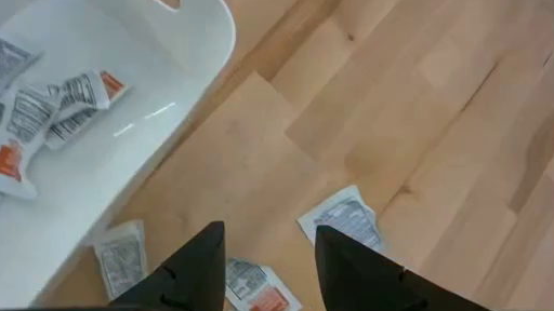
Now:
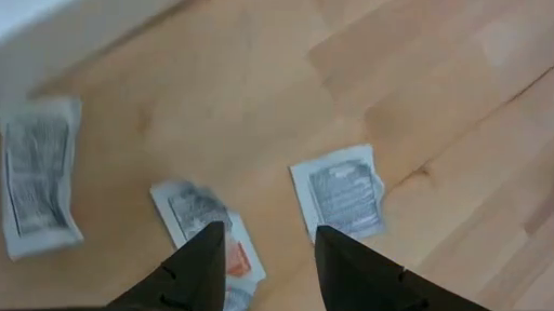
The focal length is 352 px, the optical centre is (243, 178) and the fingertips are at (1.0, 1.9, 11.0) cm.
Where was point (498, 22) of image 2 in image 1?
[436, 48]
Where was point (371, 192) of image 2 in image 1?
[366, 220]
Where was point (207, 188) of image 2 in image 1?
[242, 255]
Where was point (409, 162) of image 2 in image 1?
[390, 186]
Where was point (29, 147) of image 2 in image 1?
[117, 261]
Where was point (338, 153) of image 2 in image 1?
[331, 199]
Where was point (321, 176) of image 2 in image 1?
[323, 219]
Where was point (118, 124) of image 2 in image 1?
[168, 227]
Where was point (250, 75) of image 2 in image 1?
[247, 163]
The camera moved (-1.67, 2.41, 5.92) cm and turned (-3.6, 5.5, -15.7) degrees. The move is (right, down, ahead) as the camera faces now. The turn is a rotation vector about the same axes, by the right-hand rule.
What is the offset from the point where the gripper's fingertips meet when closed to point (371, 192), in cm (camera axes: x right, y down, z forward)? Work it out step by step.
Match in image 1: (366, 220)
Lens distortion: small
With the camera's turn undone = (366, 220) rotated by (3.6, -5.5, 15.7) degrees = (317, 223)
Parallax in x = 317 − 371 = -54 px
Pixels from centre = 317 − 243 = 74 px
Depth = (focal length × move right − pixels from centre × move ahead) / parallax = (352 × (-1.67) − 74 × 5.92) / (-54) = (-587.84 − 438.08) / (-54) = -1025.92 / (-54) = 19.0 cm
Right of the camera = (x − centre x) × depth / focal length = (371 − 243) × 19.0 / 352 = 6.9 cm
Down from the camera = (y − centre y) × depth / focal length = (192 − 178) × 19.0 / 352 = 0.8 cm
Offset = (right, down, depth) − fingertips = (6.9, 0.8, 19.0) − (1.0, 1.9, 11.0) = (5.9, -1.1, 8.0) cm
Between the fingers? no
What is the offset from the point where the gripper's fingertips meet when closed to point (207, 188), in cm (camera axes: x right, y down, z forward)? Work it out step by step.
Match in image 1: (242, 255)
Lens distortion: small
With the camera's turn undone = (242, 255) rotated by (3.6, -5.5, 15.7) degrees = (191, 225)
Parallax in y = 225 − 188 = 37 px
Pixels from centre = 225 − 178 = 47 px
Depth = (focal length × move down − pixels from centre × move ahead) / parallax = (352 × 2.41 − 47 × 5.92) / 37 = (848.32 − 278.24) / 37 = 570.08 / 37 = 15.4 cm
Right of the camera = (x − centre x) × depth / focal length = (207 − 243) × 15.4 / 352 = -1.6 cm
Down from the camera = (y − centre y) × depth / focal length = (188 − 178) × 15.4 / 352 = 0.4 cm
Offset = (right, down, depth) − fingertips = (-1.6, 0.4, 15.4) − (1.0, 1.9, 11.0) = (-2.6, -1.5, 4.4) cm
Between the fingers? no
